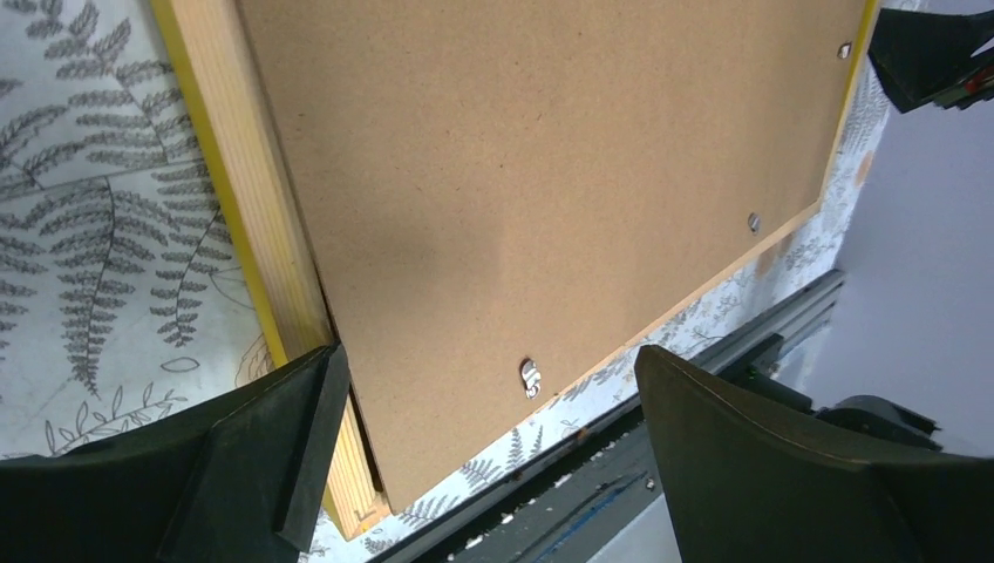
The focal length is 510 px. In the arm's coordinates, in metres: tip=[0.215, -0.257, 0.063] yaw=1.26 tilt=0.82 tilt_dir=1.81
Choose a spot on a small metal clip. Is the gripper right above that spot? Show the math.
Small metal clip: at (529, 370)
Where the gripper would land: (420, 305)
Offset right in the image: about 0.053 m
Offset up in the image: about -0.053 m
Image right, in the arm's axes = (cos(yaw), sin(yaw)) = (cos(1.26), sin(1.26)) = (0.306, 0.952)
Image up, in the arm's axes = (-sin(yaw), cos(yaw)) = (-0.952, 0.306)
Move = offset right * image right + offset up * image up = 0.053 * (0.306, 0.952) + (-0.053) * (-0.952, 0.306) = (0.067, 0.034) m
Goal = tip + move = (0.215, -0.257) + (0.067, 0.034) = (0.282, -0.223) m
Distance to move = sqrt(0.067^2 + 0.034^2) = 0.075 m
Lined up (within 0.02 m)? 0.075 >= 0.02, so no
